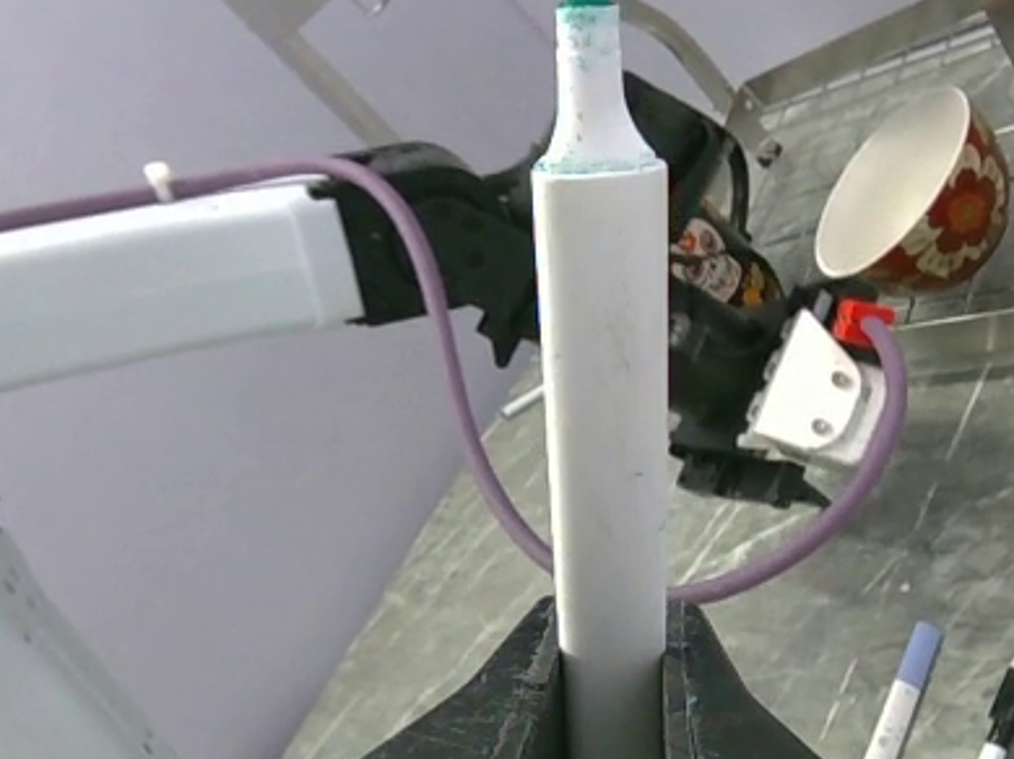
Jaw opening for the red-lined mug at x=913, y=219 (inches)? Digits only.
3.8

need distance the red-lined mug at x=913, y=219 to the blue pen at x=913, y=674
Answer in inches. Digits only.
9.2

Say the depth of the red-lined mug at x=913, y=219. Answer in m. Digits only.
0.524

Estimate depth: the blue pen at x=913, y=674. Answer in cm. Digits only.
45.4

